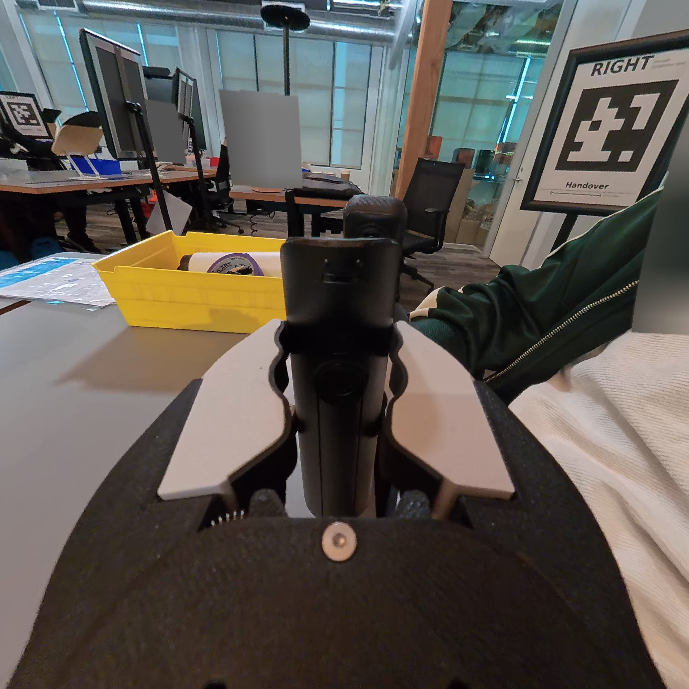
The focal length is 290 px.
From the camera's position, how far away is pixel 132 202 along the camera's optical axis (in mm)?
2729

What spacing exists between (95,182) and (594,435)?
282.5cm

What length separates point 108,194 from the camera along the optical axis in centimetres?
213.1

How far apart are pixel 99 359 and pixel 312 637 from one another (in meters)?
0.469

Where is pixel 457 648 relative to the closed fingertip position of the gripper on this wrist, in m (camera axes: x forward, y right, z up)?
(-0.105, 0.017, -0.051)

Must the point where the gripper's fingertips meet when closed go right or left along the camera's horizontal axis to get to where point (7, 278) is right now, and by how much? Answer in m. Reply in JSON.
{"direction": "left", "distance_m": 0.654}

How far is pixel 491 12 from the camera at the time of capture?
3.579 meters

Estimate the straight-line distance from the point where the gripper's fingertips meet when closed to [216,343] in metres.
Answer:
0.346

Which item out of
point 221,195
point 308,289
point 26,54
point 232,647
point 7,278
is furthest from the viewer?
point 26,54

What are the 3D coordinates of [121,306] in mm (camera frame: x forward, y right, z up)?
(429, -331, 57)

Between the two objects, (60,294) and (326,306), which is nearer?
(326,306)

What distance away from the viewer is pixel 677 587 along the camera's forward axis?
153 millimetres

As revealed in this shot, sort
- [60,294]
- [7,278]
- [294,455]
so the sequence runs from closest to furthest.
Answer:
[294,455] < [60,294] < [7,278]

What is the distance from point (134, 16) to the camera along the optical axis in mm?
4638

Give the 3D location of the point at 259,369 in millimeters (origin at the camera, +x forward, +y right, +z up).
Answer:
(96, -28, -8)

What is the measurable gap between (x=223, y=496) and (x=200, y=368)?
36.1cm

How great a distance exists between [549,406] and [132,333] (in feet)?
1.775

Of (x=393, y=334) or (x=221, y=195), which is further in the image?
(x=221, y=195)

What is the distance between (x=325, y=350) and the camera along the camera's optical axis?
11.8cm

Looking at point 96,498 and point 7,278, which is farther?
point 7,278

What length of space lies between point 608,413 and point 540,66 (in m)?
5.547

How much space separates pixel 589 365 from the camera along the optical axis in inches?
10.14

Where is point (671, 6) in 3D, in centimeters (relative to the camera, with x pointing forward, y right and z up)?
(180.4, 204.3, 210.8)

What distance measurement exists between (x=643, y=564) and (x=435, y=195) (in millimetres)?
2623

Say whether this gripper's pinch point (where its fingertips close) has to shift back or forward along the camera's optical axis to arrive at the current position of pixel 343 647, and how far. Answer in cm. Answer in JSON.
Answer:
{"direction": "back", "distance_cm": 10.5}

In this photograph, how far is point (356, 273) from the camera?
101mm

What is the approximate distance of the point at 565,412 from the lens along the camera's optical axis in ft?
0.816
